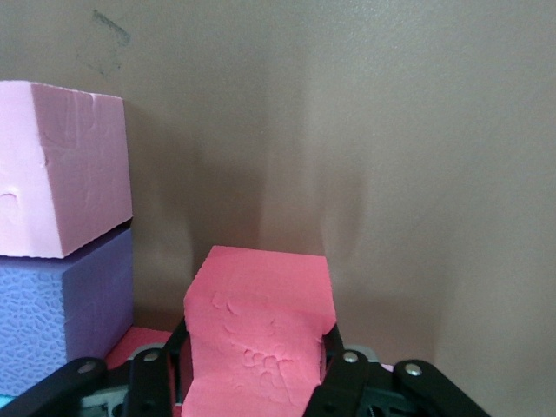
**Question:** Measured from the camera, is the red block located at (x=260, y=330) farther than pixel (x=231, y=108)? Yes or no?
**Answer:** No.

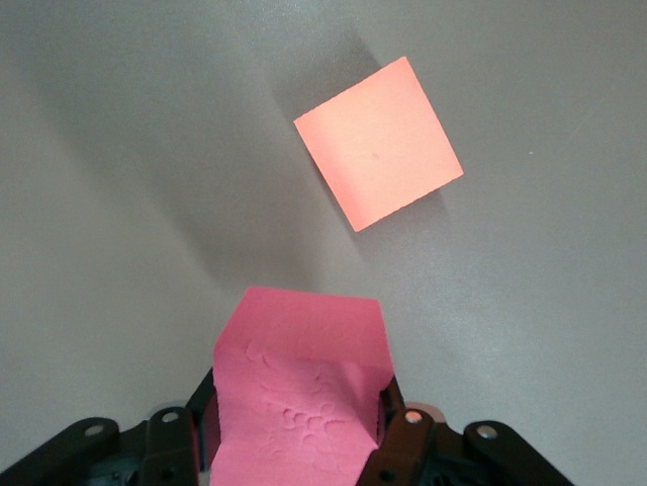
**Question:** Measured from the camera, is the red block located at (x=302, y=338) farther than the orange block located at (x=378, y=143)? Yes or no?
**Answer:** No.

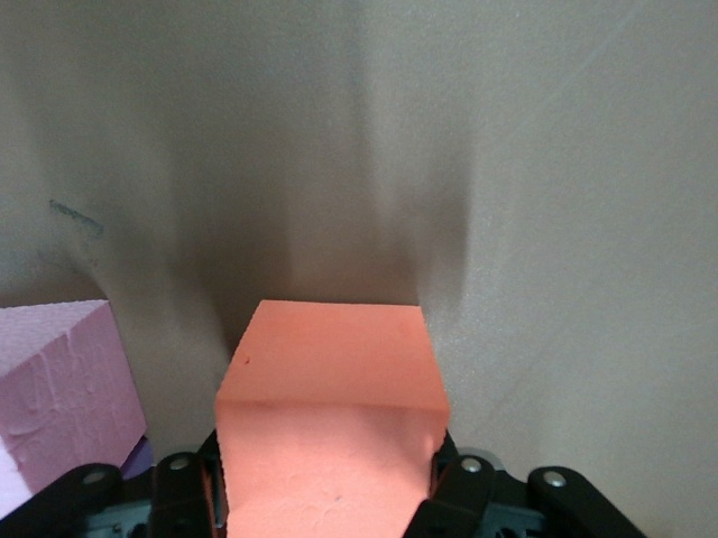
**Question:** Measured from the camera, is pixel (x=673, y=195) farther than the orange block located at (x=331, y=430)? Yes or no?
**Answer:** Yes.

